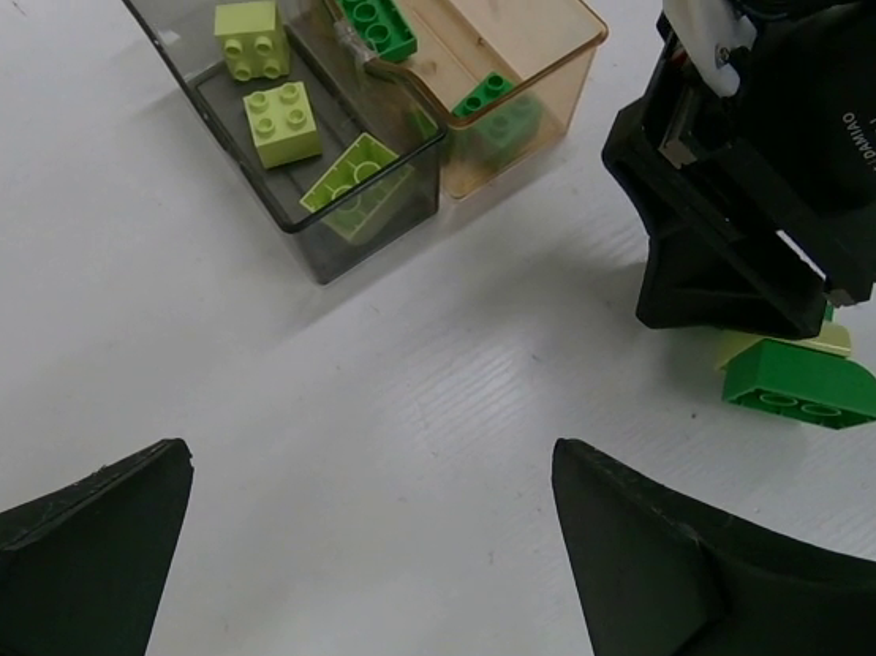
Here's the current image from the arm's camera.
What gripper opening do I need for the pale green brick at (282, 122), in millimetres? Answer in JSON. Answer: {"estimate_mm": 32}
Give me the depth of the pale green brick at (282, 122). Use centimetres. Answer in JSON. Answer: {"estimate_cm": 30.6}
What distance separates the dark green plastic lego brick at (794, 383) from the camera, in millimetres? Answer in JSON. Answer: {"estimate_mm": 228}
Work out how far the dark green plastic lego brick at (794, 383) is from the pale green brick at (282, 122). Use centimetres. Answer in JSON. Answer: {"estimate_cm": 25.4}
